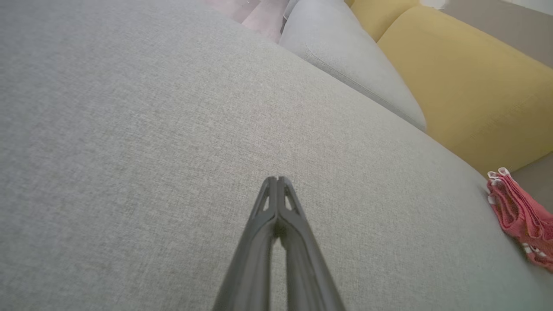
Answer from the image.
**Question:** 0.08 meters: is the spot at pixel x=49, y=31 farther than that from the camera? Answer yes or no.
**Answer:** yes

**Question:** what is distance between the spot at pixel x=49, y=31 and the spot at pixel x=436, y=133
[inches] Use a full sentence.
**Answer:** A straight line from the spot at pixel x=49, y=31 to the spot at pixel x=436, y=133 would be 38.9 inches long.

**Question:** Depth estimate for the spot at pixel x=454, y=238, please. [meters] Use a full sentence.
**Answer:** The spot at pixel x=454, y=238 appears at a camera distance of 0.263 meters.

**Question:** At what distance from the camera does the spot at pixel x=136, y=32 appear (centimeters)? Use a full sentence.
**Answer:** The spot at pixel x=136, y=32 appears at a camera distance of 21.6 centimeters.

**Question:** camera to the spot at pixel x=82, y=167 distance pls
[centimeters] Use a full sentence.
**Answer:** The spot at pixel x=82, y=167 is at a depth of 12.6 centimeters.

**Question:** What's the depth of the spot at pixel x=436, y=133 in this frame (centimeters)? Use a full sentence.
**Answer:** The spot at pixel x=436, y=133 appears at a camera distance of 76.3 centimeters.

